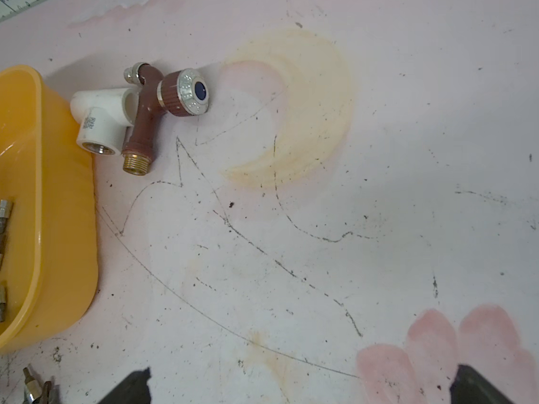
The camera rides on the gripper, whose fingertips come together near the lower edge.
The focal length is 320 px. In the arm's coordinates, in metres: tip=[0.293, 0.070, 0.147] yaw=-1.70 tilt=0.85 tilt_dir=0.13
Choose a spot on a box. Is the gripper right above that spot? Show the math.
Box: at (67, 202)
Going straight down, the gripper lands at: (353, 352)
Error right in the image ≈ -0.232 m
Error up in the image ≈ 0.108 m
Image right, in the arm's axes = (cos(yaw), sin(yaw)) = (cos(-1.70), sin(-1.70)) = (-0.129, -0.992)
Image up, in the arm's axes = (-sin(yaw), cos(yaw)) = (0.992, -0.129)
Move = error right · image right + error up · image up = -0.232 · (-0.129, -0.992) + 0.108 · (0.992, -0.129) = (0.137, 0.216) m
New position = tip + move = (0.293, 0.070) + (0.137, 0.216) = (0.430, 0.286) m
Distance to move = √(0.137² + 0.216²) = 0.256 m
Lined up (within 0.02 m)? 0.256 ≥ 0.02, so no
